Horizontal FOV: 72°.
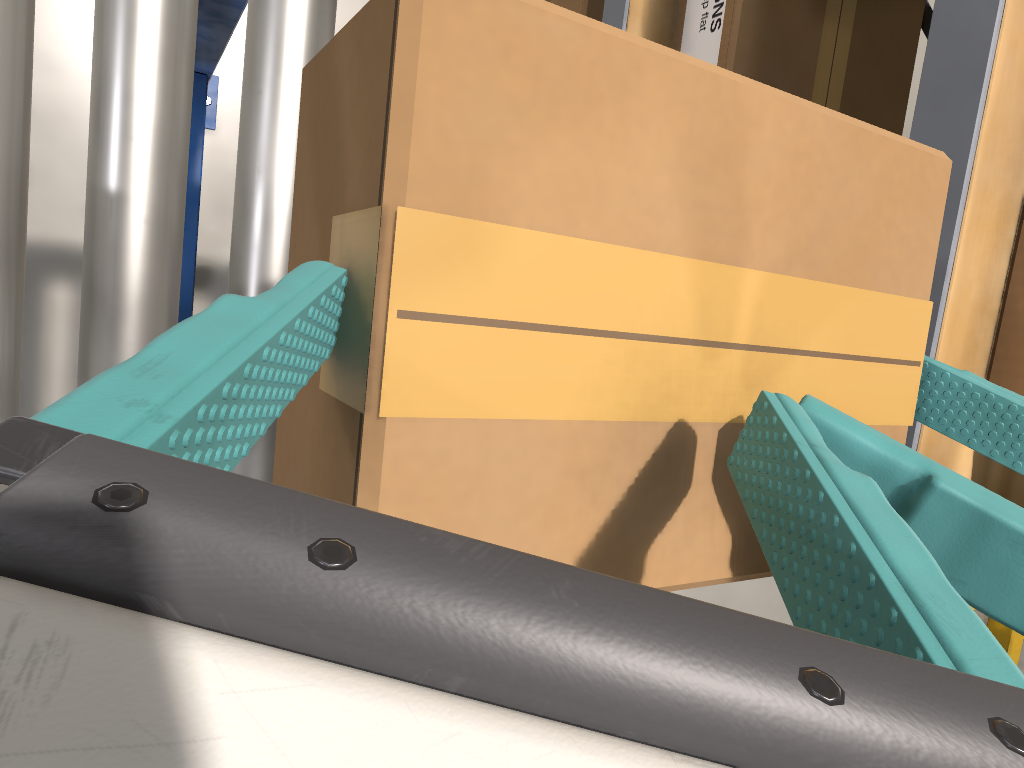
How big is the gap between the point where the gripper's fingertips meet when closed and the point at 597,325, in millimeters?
19

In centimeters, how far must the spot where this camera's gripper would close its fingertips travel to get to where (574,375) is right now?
0.8

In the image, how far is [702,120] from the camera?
0.197 metres

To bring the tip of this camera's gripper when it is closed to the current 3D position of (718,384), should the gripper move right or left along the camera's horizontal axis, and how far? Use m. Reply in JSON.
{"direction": "right", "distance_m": 0.055}

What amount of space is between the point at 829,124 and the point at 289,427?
0.200 m

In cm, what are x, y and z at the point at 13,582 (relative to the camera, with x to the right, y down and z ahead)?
(-3.9, 1.6, 5.5)

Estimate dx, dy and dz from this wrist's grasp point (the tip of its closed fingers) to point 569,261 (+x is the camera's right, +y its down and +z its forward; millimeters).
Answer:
(6, -28, -4)

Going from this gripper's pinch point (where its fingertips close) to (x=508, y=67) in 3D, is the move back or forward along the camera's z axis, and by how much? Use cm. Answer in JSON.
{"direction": "back", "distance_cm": 2.0}

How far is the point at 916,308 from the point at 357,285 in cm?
20.9

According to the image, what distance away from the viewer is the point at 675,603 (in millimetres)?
75

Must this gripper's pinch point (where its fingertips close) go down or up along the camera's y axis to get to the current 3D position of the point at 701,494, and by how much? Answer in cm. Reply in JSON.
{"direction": "down", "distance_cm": 3.8}

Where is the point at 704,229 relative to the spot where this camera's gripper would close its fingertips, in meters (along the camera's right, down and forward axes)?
(0.047, -0.041, 0.018)

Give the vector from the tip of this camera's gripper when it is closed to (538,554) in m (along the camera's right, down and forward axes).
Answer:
(-0.001, 0.050, 0.005)

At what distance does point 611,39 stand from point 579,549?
0.447 ft

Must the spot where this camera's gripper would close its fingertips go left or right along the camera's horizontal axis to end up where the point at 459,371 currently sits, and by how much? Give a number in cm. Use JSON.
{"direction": "left", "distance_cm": 2.1}

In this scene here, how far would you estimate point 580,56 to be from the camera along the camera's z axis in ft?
0.574

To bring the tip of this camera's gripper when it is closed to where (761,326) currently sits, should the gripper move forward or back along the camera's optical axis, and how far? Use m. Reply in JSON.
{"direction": "forward", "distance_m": 0.035}

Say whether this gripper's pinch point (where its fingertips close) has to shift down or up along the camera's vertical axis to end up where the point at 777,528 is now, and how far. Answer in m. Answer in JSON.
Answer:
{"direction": "down", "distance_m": 0.035}

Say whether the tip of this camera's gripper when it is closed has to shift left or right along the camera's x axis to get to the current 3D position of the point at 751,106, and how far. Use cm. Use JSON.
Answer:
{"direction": "right", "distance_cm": 6.2}

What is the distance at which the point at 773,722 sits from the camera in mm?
64
